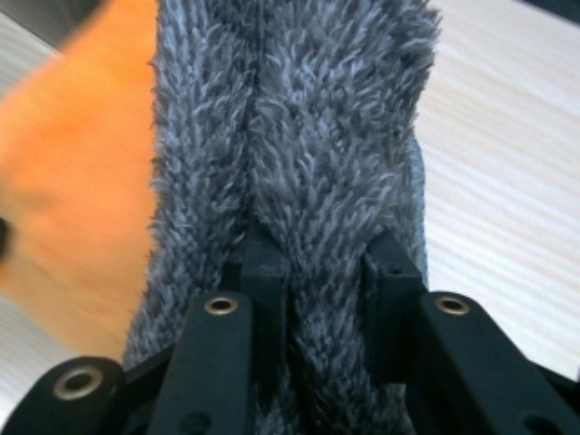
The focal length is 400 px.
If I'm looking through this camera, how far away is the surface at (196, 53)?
approx. 83mm
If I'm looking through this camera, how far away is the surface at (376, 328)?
approx. 75mm
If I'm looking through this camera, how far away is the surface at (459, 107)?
approx. 292mm
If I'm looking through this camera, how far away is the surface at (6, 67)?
approx. 247mm
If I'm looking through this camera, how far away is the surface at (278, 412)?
approx. 79mm
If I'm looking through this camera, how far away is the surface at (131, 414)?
approx. 60mm
